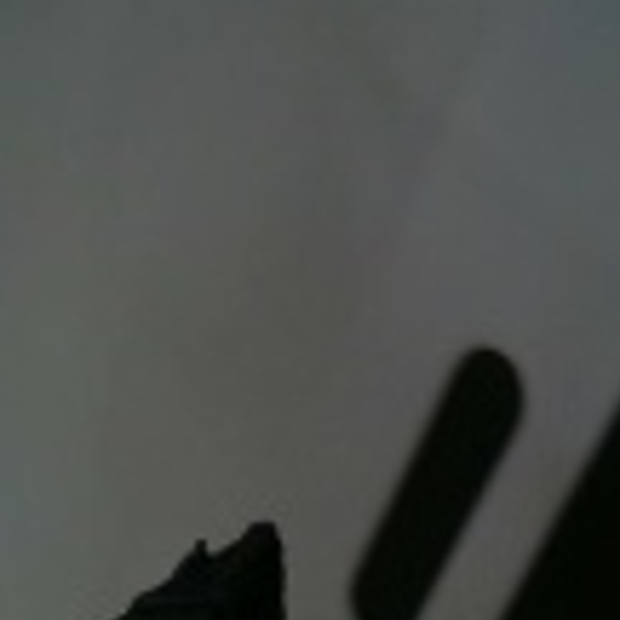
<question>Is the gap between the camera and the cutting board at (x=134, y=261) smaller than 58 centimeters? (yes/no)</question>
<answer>Yes</answer>
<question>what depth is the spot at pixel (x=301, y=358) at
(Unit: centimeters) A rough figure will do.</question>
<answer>29 centimeters</answer>
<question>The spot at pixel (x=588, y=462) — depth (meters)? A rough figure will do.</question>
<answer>0.25 meters</answer>
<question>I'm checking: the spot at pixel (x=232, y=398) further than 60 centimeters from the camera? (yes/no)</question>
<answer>No</answer>
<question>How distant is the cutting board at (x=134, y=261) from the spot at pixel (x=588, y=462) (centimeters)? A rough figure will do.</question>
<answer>16 centimeters</answer>
